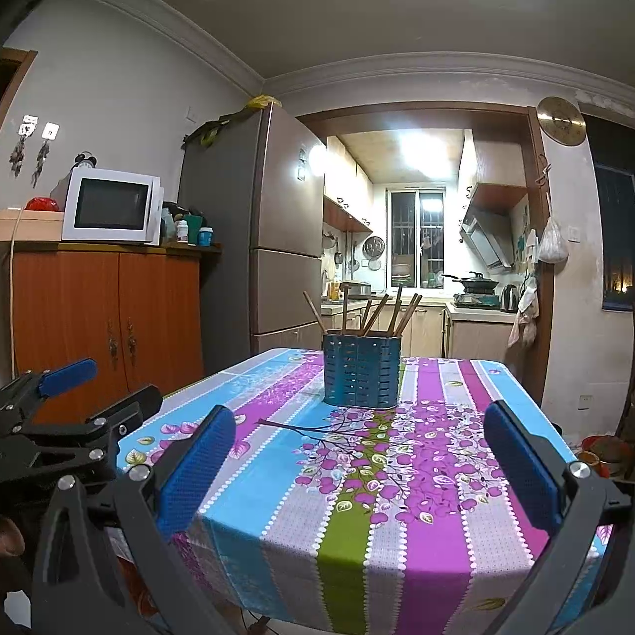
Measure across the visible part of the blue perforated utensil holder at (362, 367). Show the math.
Real size ≈ 14.3 cm
Edges: (323, 370), (399, 370)
Size in the image = 399 − 323 = 76 px
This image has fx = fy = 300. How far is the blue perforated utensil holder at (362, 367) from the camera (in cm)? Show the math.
Depth = focal length × real size / size in the image = 300 × 14.3 / 76 = 56.4 cm
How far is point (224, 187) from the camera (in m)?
1.19
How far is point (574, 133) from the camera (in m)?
1.25
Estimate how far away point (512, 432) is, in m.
0.09
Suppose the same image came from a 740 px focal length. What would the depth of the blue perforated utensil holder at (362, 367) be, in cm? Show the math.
Depth = focal length × real size / size in the image = 740 × 14.3 / 76 = 139.2 cm
